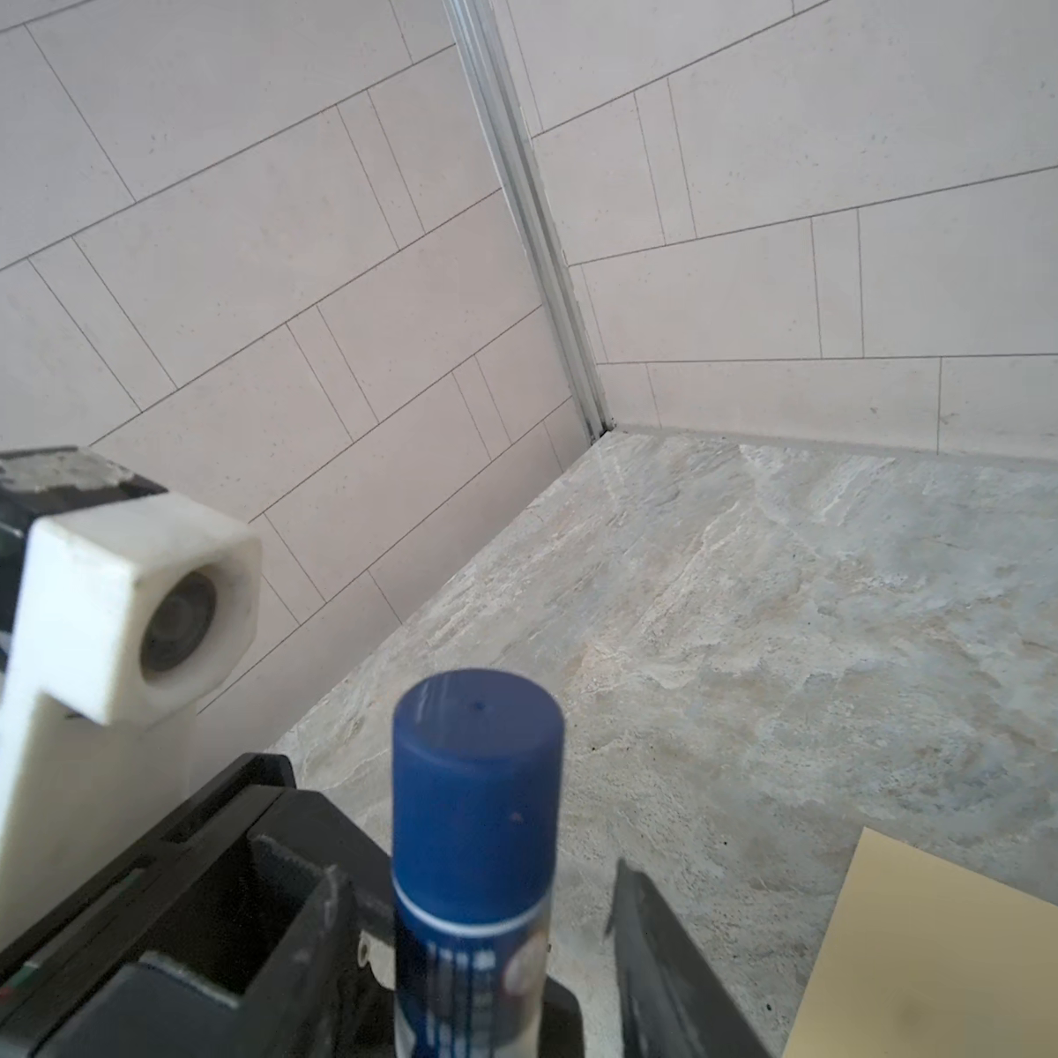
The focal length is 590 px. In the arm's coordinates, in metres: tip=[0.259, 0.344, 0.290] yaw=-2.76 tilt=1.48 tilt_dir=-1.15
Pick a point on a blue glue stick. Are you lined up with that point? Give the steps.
Blue glue stick: pixel (464, 953)
Spot straight below the gripper: (476, 910)
Gap right in the image ≈ 0.002 m
Gap up in the image ≈ -0.009 m
Image right, in the arm's axes = (cos(yaw), sin(yaw)) = (cos(-2.76), sin(-2.76)) = (-0.928, -0.372)
Image up, in the arm's axes = (-sin(yaw), cos(yaw)) = (0.372, -0.928)
Move = gap right · image right + gap up · image up = 0.002 · (-0.928, -0.372) + (-0.009) · (0.372, -0.928) = (-0.005, 0.008) m
Goal = tip + move = (0.259, 0.344) + (-0.005, 0.008) = (0.254, 0.352) m
Distance to move = √((-0.005)² + 0.008²) = 0.009 m
Lined up (within 0.02 m)? 0.009 < 0.02, so yes
